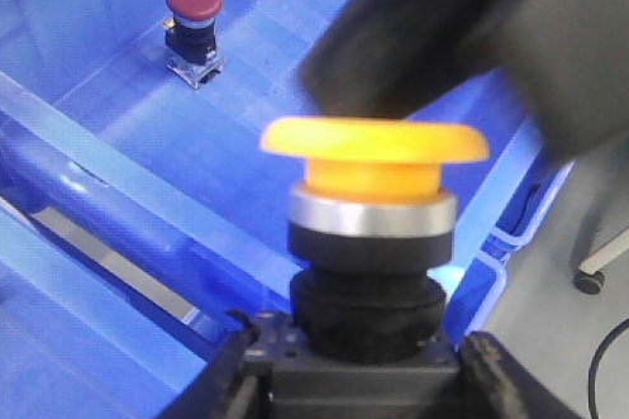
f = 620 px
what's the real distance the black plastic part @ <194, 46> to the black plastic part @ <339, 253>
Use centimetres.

Approximately 40.3 cm.

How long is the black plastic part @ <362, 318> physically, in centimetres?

It measures roughly 2.6 cm.

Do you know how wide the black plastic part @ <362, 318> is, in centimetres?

About 1.5 cm across.

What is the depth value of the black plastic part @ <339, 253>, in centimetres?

Looks like 10.3 cm.

